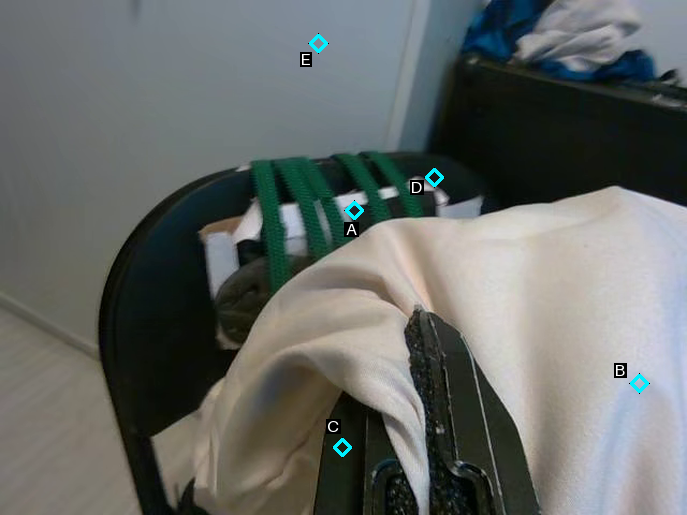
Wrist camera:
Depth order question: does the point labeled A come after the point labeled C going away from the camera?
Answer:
Yep.
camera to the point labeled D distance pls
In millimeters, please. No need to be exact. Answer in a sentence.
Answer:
Looking through the camera, the point labeled D is about 422 mm away.
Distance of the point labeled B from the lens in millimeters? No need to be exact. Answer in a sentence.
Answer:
Looking through the camera, the point labeled B is about 84 mm away.
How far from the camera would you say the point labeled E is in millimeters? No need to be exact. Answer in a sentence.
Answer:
From the viewpoint of this photo, the point labeled E is 454 mm away.
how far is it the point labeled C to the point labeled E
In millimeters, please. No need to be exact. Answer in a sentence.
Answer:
From the point labeled C to the point labeled E it is 463 mm.
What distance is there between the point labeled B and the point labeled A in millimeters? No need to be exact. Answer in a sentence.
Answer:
distance from the point labeled B to the point labeled A is roughly 288 mm
